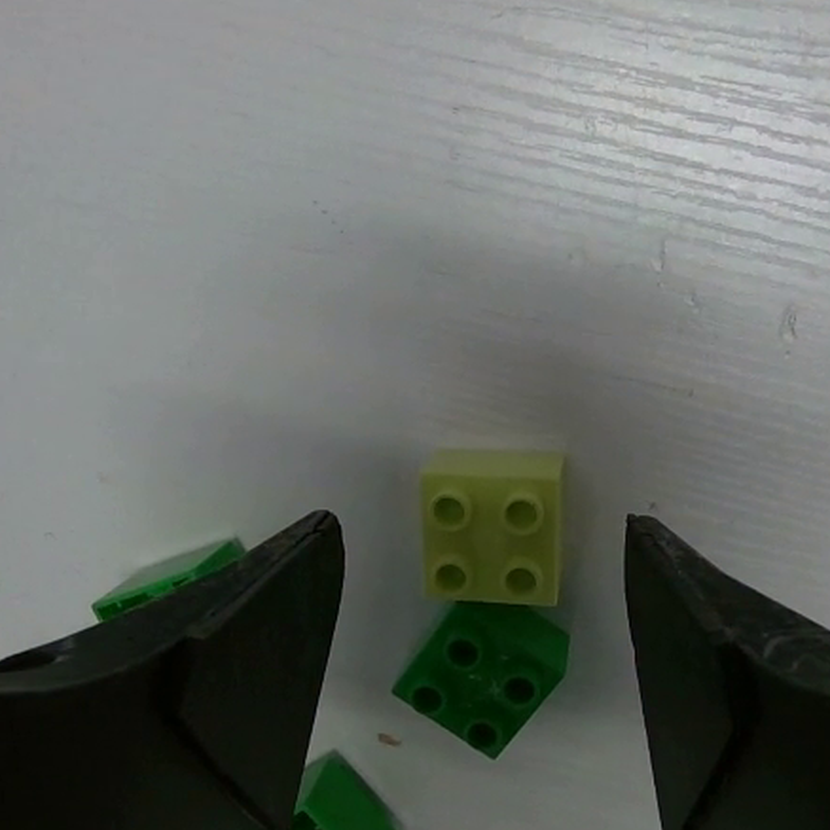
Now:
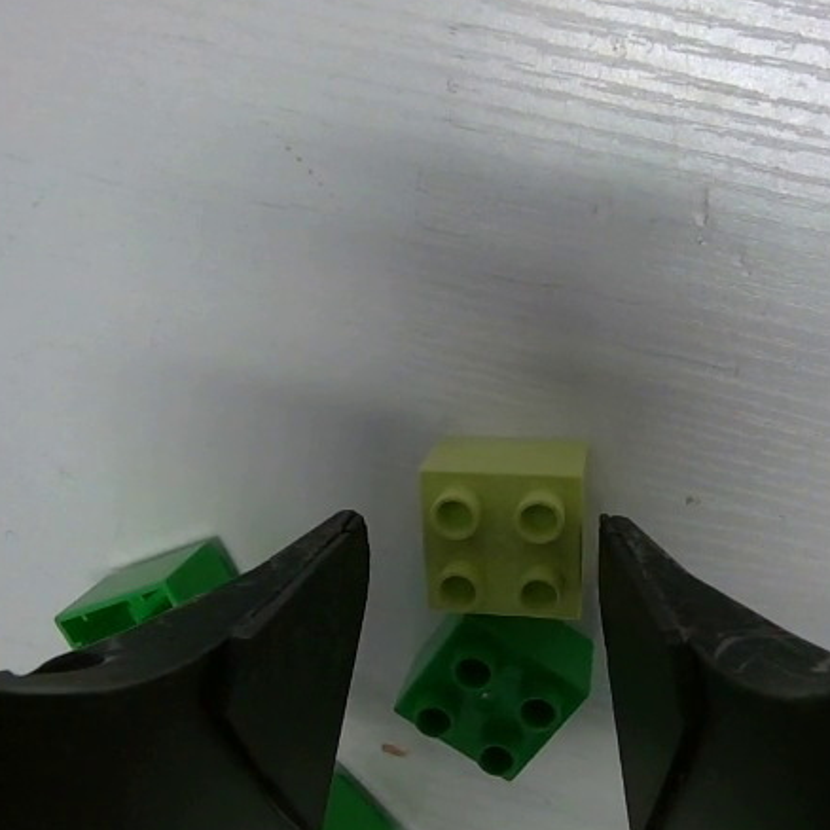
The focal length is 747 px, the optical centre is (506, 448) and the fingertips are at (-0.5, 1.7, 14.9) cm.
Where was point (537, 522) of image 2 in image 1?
[520, 517]
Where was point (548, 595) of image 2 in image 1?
[529, 582]
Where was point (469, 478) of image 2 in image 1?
[461, 479]
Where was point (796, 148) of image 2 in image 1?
[735, 208]
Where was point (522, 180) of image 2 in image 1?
[509, 232]
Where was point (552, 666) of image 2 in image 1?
[531, 647]
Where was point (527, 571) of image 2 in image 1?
[511, 560]
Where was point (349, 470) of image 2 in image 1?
[353, 478]
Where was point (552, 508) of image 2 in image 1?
[533, 505]
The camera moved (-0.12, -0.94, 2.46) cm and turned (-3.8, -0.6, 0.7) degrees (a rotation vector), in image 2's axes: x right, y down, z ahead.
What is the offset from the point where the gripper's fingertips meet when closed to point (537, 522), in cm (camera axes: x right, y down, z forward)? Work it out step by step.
In image 1: (520, 517)
Lens distortion: small
Corrected for the turn = (520, 517) rotated by (3.8, 0.6, -0.7) degrees = (528, 467)
Parallax in y = 467 − 522 = -55 px
Pixels from centre = 467 − 448 = 19 px
Depth = (focal length × move down − pixels from centre × move ahead) / parallax = (747 × (-0.94) − 19 × 2.46) / (-55) = (-702.18 − 46.74) / (-55) = -748.92 / (-55) = 13.6 cm
Right of the camera = (x − centre x) × depth / focal length = (537 − 506) × 13.6 / 747 = 0.6 cm
Down from the camera = (y − centre y) × depth / focal length = (522 − 448) × 13.6 / 747 = 1.3 cm
Offset = (right, down, depth) − fingertips = (0.6, 1.3, 13.6) − (-0.5, 1.7, 14.9) = (1.1, -0.4, -1.3) cm
Between the fingers? maybe
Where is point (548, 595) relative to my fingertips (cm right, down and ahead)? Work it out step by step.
In image 1: (529, 582)
Lens distortion: small
Corrected for the turn = (529, 582) rotated by (3.8, 0.6, -0.7) degrees = (538, 531)
Parallax in y = 531 − 595 = -64 px
Pixels from centre = 531 − 448 = 83 px
Depth = (focal length × move down − pixels from centre × move ahead) / parallax = (747 × (-0.94) − 83 × 2.46) / (-64) = (-702.18 − 204.18) / (-64) = -906.36 / (-64) = 14.2 cm
Right of the camera = (x − centre x) × depth / focal length = (548 − 506) × 14.2 / 747 = 0.8 cm
Down from the camera = (y − centre y) × depth / focal length = (595 − 448) × 14.2 / 747 = 2.8 cm
Offset = (right, down, depth) − fingertips = (0.8, 2.8, 14.2) − (-0.5, 1.7, 14.9) = (1.3, 1.1, -0.7) cm
Between the fingers? yes
